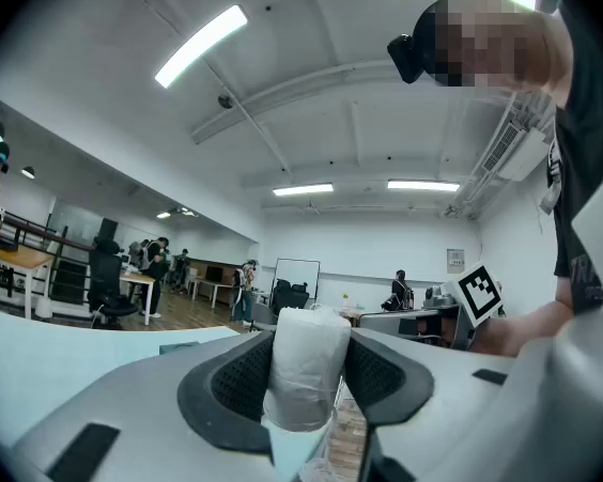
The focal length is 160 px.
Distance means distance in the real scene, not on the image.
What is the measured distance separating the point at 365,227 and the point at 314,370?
156.77 inches

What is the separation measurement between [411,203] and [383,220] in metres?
0.755

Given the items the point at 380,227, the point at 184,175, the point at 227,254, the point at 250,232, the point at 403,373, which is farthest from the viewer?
the point at 227,254

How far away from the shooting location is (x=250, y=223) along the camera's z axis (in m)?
4.241

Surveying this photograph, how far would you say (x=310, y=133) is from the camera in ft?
8.050

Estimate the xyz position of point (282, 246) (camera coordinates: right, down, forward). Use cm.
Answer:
(-51.0, 14.3, 437.6)

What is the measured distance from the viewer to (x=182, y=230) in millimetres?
5872

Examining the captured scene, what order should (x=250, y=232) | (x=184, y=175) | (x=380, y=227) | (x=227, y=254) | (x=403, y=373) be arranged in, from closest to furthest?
(x=403, y=373), (x=184, y=175), (x=380, y=227), (x=250, y=232), (x=227, y=254)

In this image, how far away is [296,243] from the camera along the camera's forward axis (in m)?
4.250

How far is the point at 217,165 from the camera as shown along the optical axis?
3.207 m

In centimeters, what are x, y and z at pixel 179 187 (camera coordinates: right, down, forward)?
(-223.1, -100.1, 251.2)

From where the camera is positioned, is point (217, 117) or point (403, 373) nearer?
point (403, 373)

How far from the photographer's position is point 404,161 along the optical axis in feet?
8.358

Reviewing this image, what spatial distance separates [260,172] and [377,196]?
272.2 cm

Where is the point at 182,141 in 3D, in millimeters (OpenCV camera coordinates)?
(-2222, -1884, 2398)

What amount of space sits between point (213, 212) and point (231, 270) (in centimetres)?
227.3

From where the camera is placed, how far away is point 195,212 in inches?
113.38

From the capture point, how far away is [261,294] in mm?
3656

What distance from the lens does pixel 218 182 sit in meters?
3.294

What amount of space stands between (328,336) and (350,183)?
3.534m

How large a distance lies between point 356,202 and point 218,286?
15.908ft

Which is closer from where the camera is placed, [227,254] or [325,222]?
[325,222]

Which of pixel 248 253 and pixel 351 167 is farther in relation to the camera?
pixel 248 253
